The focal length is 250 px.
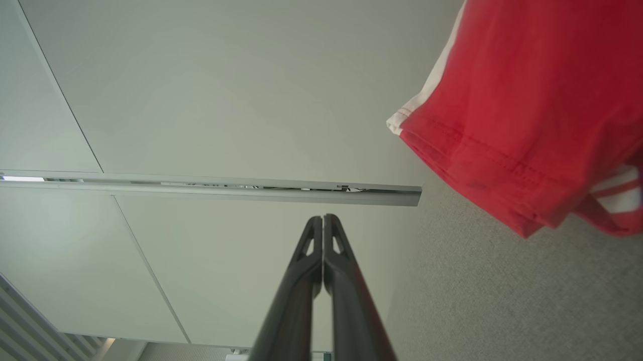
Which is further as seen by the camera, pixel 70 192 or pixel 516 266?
pixel 70 192

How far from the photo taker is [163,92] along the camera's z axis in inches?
25.54

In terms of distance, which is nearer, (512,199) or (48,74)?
(512,199)

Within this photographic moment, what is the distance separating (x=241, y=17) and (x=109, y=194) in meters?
0.739

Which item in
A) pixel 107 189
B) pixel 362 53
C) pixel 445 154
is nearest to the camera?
pixel 445 154

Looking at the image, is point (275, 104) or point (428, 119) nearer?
point (428, 119)

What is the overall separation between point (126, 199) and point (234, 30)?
0.671 m

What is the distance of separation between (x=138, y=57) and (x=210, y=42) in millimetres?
199

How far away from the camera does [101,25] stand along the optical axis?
0.570m

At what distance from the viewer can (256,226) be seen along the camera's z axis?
34.19 inches

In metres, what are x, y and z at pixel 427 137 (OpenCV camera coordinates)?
(0.078, -0.045, 0.181)

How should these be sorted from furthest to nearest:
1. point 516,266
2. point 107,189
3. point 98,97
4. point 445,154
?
point 107,189
point 98,97
point 516,266
point 445,154

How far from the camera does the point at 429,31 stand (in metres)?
0.537

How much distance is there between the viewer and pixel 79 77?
638mm

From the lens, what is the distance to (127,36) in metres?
0.581

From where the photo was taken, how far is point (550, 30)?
0.110 metres

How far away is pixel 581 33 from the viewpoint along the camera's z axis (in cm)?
9.8

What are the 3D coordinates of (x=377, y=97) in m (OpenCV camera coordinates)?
(0.143, -0.255, 0.621)

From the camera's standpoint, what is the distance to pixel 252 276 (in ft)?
3.310

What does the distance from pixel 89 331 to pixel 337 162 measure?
167.0cm

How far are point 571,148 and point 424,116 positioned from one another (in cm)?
10.0

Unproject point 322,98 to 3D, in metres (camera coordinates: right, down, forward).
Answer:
(0.005, -0.255, 0.630)

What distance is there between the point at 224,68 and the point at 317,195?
42.7cm
